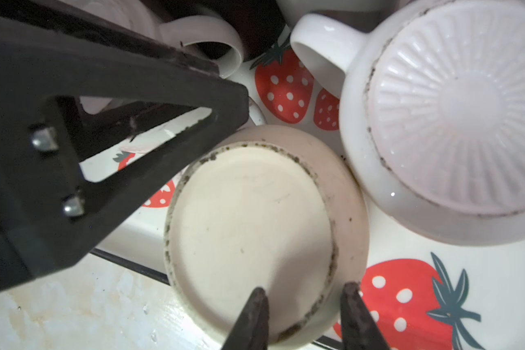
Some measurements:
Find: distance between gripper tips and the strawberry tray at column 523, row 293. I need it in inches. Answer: 5.8
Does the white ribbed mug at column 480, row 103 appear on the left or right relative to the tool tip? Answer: right
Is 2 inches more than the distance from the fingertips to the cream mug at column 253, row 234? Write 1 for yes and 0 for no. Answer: 1
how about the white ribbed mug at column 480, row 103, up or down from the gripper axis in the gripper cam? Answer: up
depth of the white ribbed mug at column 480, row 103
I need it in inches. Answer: 3.7
